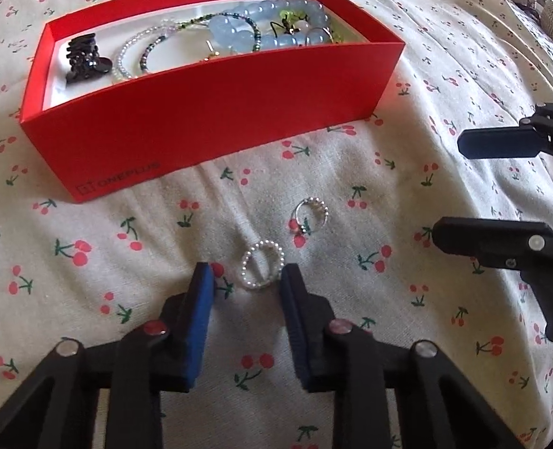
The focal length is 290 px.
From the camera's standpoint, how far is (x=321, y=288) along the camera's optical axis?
12.4cm

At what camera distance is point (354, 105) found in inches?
5.99

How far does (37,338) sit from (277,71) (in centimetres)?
15.0

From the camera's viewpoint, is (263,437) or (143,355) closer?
(143,355)

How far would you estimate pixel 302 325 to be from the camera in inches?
3.34

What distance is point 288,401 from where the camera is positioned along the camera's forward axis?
0.099 meters

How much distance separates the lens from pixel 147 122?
0.099m

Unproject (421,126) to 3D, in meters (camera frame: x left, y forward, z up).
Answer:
(-0.085, 0.148, 0.054)

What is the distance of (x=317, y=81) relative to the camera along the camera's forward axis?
0.398 ft

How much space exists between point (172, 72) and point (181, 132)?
0.102 feet

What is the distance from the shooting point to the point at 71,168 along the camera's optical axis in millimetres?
98

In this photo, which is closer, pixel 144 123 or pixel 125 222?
pixel 144 123

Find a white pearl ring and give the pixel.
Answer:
(261,265)

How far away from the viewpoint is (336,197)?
0.142 meters

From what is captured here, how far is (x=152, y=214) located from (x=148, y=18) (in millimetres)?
114

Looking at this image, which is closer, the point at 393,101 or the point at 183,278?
the point at 183,278

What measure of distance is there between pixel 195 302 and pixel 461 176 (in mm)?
165

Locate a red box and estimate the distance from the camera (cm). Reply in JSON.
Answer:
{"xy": [209, 109], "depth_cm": 10.9}

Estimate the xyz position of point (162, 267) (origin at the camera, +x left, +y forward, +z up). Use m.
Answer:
(0.047, 0.115, -0.019)
